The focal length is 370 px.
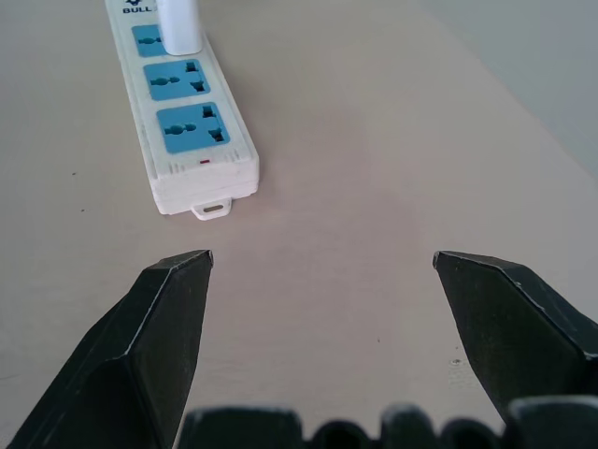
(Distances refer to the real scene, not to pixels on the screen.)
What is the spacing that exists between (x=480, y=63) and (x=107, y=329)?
1.270 feet

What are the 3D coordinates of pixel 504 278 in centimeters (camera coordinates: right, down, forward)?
(4.2, 1.1, 7.4)

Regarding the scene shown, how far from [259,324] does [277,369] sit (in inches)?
0.90

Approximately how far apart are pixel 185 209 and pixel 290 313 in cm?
8.1

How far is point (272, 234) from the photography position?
21.0 cm

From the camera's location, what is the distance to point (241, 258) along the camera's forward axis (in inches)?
7.80

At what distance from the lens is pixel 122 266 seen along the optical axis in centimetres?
18.5

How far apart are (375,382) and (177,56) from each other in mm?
218

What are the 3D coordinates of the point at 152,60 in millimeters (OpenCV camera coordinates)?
(-87, -100, 225)

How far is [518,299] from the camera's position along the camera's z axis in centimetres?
7.0

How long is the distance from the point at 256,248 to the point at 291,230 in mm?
23

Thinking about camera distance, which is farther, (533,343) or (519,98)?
(519,98)

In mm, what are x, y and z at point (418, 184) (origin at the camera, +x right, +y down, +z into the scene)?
(83, -26, 248)

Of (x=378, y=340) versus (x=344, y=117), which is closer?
(x=378, y=340)

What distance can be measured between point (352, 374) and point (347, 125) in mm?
172

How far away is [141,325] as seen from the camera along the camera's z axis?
0.063 metres

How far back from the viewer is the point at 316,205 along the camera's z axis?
226mm

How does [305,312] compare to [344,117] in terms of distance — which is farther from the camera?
[344,117]

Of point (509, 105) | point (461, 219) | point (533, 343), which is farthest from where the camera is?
point (509, 105)

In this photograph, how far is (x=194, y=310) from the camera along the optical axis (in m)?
0.089

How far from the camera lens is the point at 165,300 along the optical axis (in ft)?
0.230

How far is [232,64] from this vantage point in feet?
0.935

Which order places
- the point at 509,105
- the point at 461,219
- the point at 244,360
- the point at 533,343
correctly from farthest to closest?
1. the point at 509,105
2. the point at 461,219
3. the point at 244,360
4. the point at 533,343
